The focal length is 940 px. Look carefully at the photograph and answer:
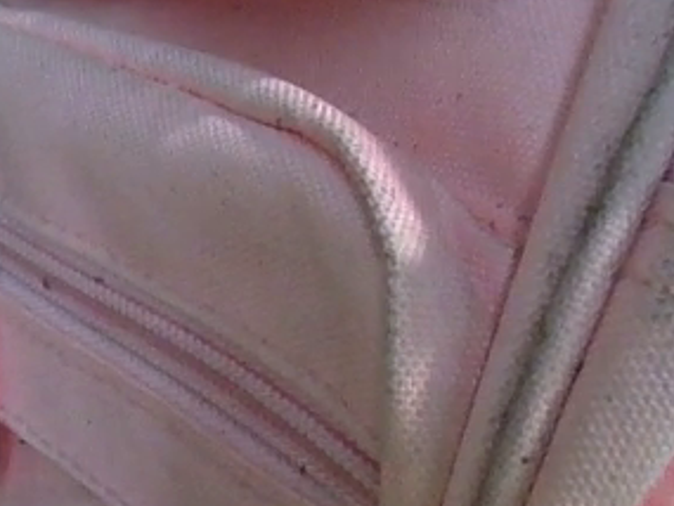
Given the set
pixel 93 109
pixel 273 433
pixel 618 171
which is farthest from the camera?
pixel 93 109

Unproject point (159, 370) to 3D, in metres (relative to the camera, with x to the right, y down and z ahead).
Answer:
(-0.022, 0.015, 0.117)

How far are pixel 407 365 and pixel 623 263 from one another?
0.080ft

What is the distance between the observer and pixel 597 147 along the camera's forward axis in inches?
3.24

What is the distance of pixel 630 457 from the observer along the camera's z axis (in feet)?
0.250

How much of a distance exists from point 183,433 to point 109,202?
0.103ft

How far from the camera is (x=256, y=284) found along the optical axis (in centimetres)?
10.8

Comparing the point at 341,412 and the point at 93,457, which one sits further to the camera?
the point at 93,457

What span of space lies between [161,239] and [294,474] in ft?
0.111

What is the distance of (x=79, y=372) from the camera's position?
0.125 m

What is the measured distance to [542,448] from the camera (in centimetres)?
8.1

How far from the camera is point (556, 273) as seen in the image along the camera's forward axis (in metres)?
0.083

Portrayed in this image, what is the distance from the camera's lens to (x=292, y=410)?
10.4 cm

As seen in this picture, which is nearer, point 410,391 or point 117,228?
point 410,391

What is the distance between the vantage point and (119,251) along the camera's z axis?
12.1 centimetres

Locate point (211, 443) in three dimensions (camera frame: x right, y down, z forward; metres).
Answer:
(-0.015, 0.023, 0.111)

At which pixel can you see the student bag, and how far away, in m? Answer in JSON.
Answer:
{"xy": [249, 377], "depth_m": 0.108}
